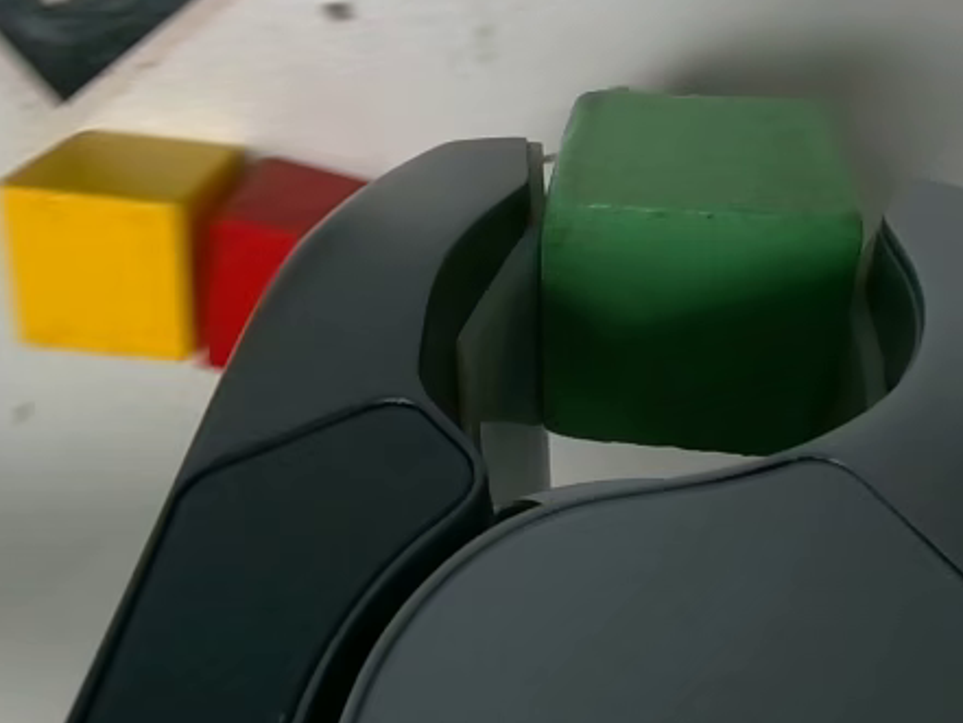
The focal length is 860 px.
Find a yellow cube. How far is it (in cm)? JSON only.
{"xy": [103, 212], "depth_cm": 18.6}
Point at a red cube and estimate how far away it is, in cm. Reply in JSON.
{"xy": [278, 199], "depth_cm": 20.2}
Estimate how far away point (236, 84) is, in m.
0.21
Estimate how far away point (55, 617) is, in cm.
29.2
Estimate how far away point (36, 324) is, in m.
0.20
